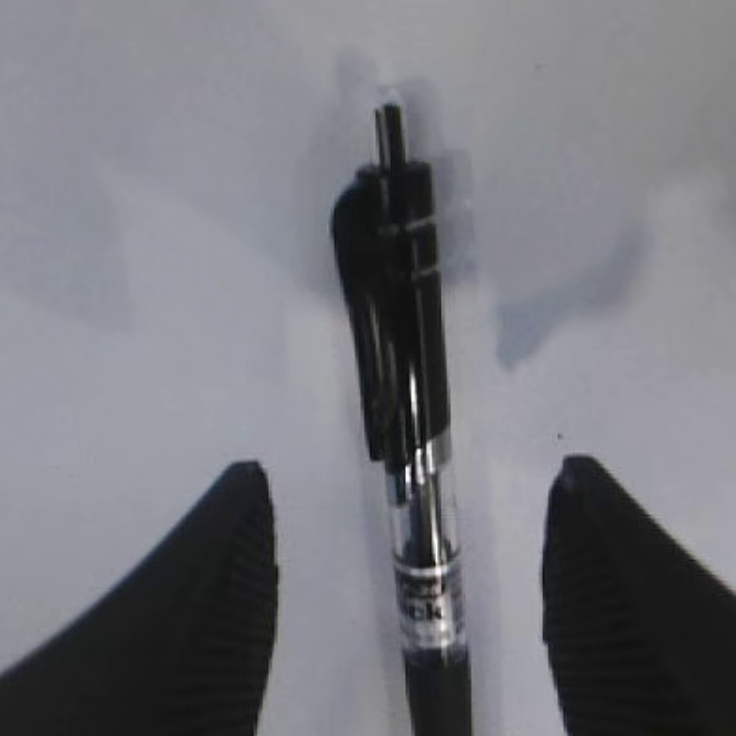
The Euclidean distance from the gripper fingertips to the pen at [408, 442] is 2.5 cm.
